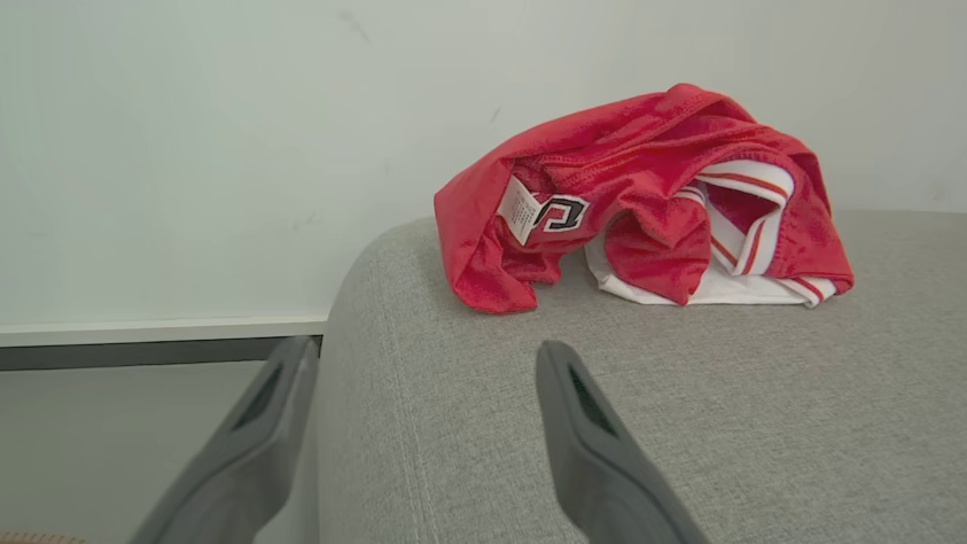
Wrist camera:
Q: In camera-relative terms, what left/right, up/down and forward/back movement carries the clothing near 655,173 to the position of the small white label near 517,210?
A: 2.7in to the left, 0.6in down and 0.7in forward
Q: Does the clothing come in wider than 3in?
A: yes
